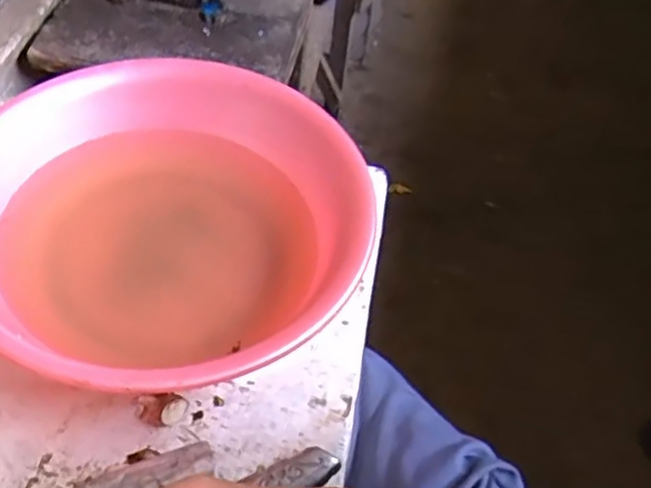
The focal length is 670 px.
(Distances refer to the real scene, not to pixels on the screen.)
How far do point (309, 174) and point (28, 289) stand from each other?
315 mm

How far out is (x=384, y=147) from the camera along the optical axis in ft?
5.940

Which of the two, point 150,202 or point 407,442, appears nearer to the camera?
point 407,442

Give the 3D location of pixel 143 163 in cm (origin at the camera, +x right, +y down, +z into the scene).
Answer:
(-21.0, -9.2, 75.2)

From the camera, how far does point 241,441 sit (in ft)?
1.950

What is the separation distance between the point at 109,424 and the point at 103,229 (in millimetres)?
224

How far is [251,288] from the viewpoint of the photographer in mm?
688

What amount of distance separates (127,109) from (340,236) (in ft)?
0.972

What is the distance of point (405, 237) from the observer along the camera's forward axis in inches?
64.25

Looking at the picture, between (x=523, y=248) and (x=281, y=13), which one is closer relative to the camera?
(x=281, y=13)

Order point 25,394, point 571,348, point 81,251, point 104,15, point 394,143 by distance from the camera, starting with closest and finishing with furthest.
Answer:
point 25,394, point 81,251, point 104,15, point 571,348, point 394,143

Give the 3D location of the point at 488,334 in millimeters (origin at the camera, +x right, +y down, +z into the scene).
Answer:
(354, 204, 1515)

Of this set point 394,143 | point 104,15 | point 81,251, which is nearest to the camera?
point 81,251

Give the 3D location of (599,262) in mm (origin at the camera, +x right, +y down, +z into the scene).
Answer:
(608, 46, 1591)

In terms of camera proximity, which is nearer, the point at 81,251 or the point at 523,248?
the point at 81,251

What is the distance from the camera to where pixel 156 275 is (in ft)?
2.264

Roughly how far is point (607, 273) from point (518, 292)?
19.2cm

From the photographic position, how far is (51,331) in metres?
0.606

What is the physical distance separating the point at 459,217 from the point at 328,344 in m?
1.073

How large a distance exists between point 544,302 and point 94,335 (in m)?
1.190

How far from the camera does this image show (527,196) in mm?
1708

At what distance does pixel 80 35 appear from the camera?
922 millimetres

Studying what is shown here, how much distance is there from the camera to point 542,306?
1.569 m
